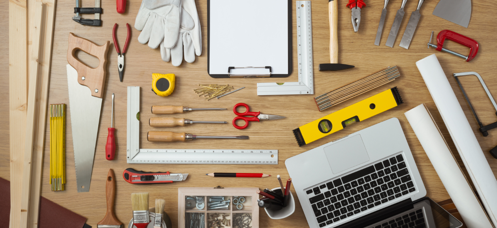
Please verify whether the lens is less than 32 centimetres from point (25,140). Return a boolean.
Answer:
false
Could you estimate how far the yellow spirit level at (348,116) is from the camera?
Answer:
roughly 79.8 centimetres
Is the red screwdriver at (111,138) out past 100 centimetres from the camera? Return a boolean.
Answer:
false
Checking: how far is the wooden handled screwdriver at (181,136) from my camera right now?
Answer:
roughly 80.1 centimetres
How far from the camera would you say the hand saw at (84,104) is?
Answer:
roughly 82.1 centimetres
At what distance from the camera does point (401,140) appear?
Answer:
roughly 78.8 centimetres
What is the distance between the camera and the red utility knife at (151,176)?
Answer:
roughly 79.7 centimetres
